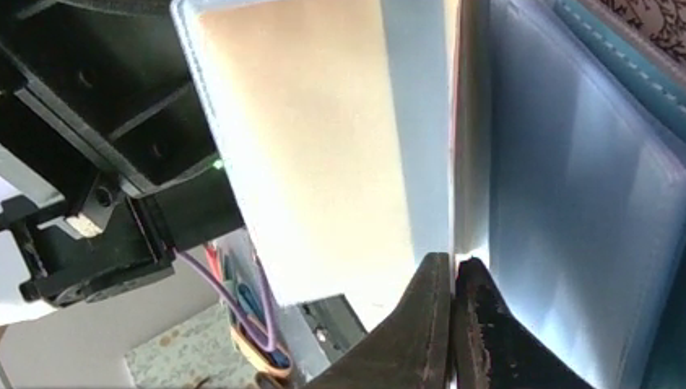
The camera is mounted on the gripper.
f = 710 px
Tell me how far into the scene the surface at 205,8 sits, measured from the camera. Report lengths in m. 0.134 m
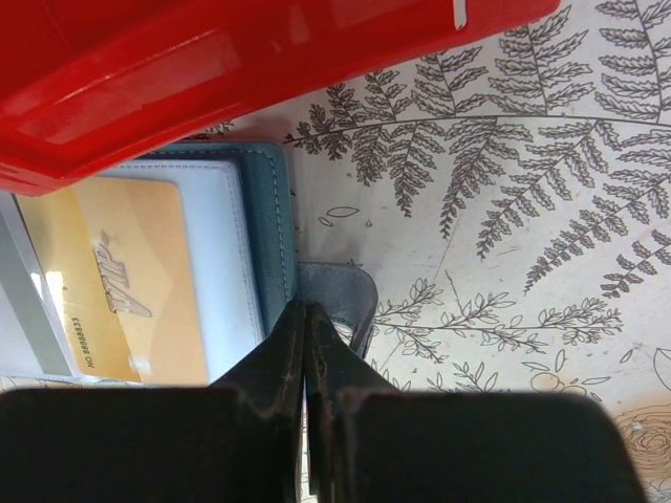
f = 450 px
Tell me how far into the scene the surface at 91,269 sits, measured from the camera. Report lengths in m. 0.144 m
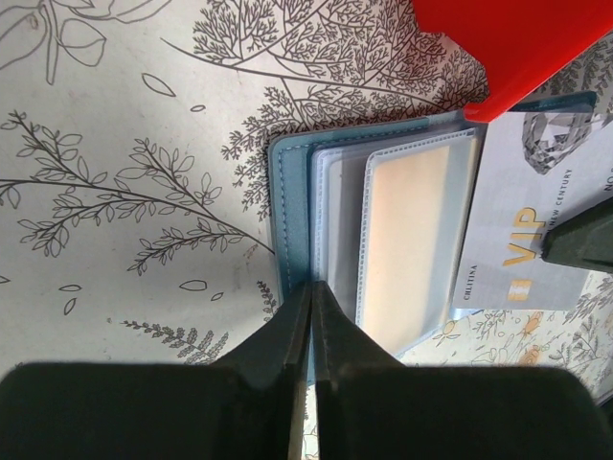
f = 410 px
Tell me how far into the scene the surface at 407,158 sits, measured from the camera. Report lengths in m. 0.131 m
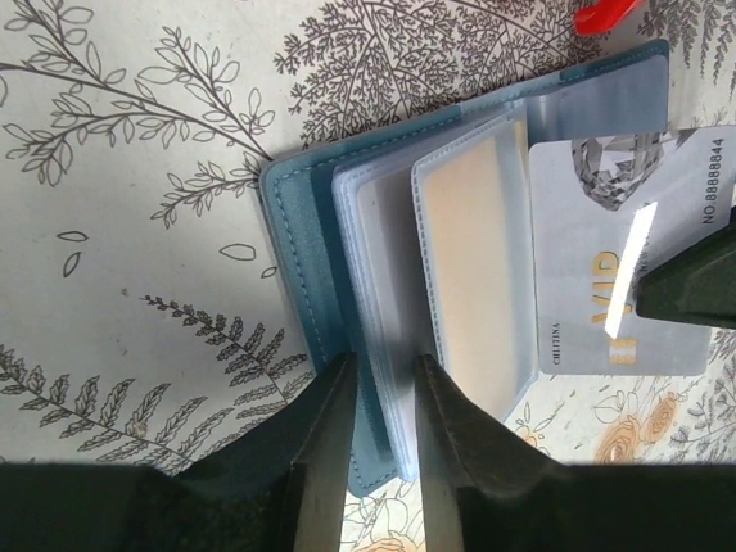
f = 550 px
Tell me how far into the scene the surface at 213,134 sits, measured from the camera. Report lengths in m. 0.119 m
